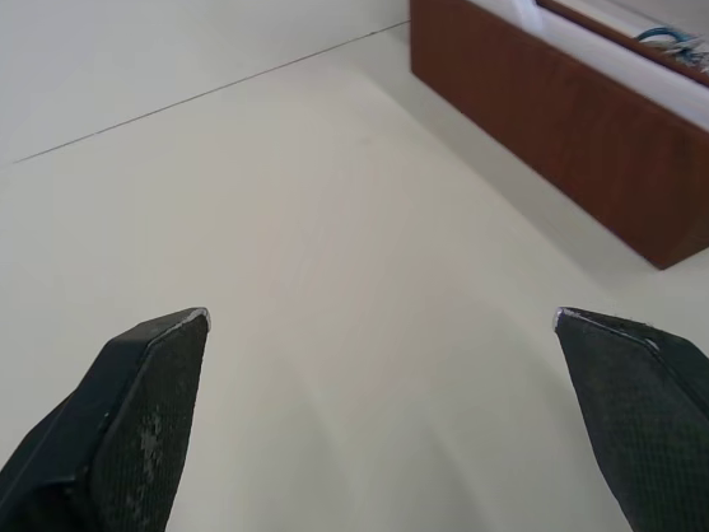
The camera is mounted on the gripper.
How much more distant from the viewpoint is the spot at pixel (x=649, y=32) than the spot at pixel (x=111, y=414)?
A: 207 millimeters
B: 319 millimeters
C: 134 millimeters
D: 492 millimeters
C

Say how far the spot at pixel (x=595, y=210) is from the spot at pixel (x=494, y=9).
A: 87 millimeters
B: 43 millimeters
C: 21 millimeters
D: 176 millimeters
A

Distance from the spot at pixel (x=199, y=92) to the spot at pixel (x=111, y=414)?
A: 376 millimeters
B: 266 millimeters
B

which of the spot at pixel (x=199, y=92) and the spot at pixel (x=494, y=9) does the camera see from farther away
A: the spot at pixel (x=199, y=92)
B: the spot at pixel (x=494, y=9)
A

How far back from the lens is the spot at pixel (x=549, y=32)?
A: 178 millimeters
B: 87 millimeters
A

